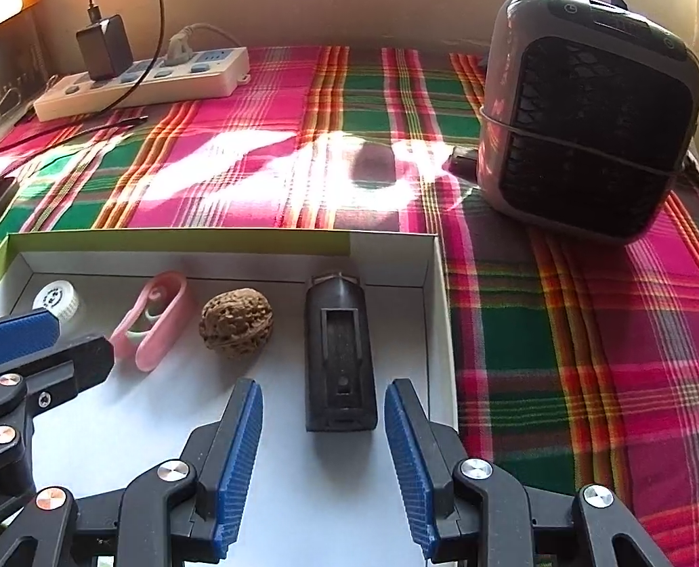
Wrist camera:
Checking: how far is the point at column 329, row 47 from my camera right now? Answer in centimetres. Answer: 42.0
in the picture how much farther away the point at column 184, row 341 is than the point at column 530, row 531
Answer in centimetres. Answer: 12.1
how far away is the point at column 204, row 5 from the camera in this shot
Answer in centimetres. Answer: 41.2
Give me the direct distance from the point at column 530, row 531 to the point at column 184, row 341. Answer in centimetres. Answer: 16.4
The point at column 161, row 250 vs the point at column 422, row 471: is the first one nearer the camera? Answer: No
